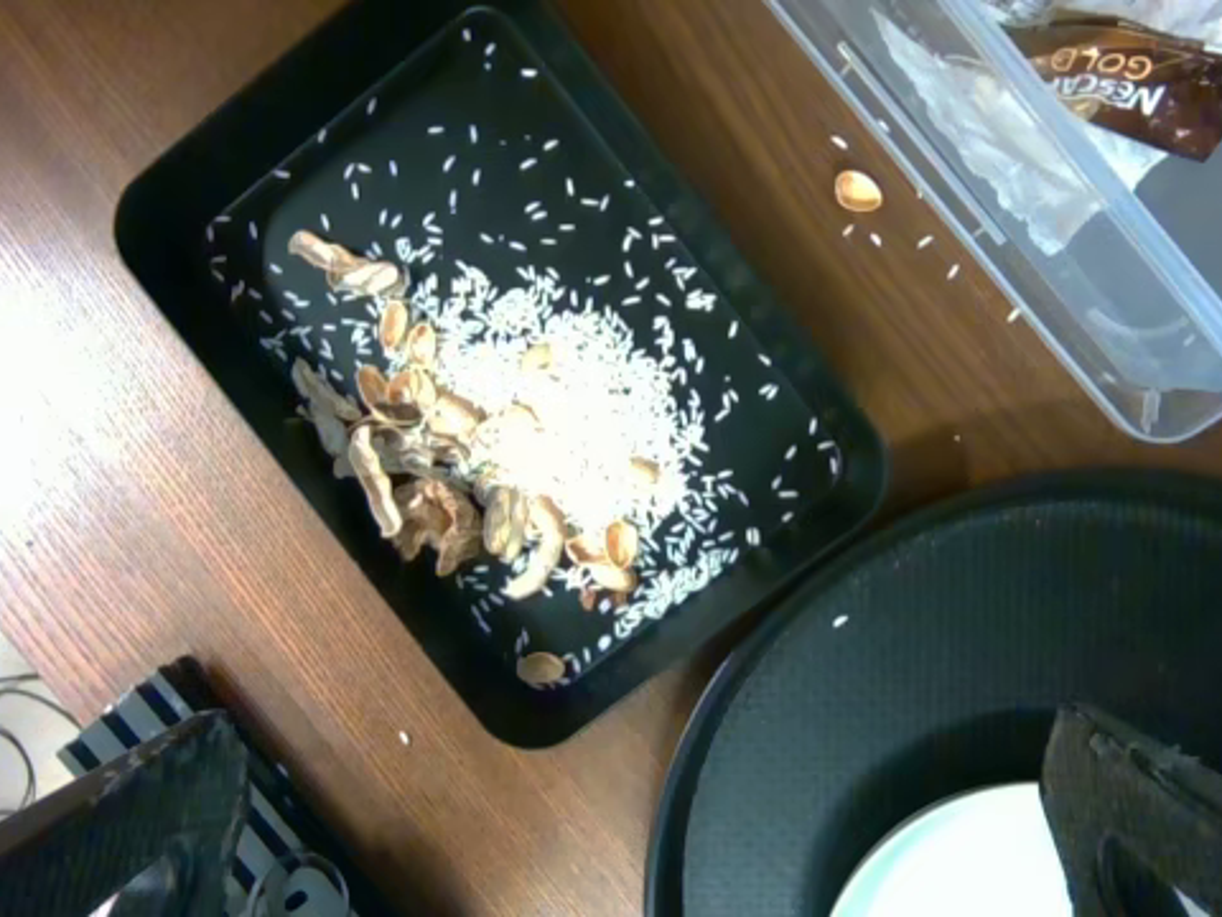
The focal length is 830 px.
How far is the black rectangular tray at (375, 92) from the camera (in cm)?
32.8
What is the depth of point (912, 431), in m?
0.349
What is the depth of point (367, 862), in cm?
36.7
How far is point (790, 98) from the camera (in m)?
0.344
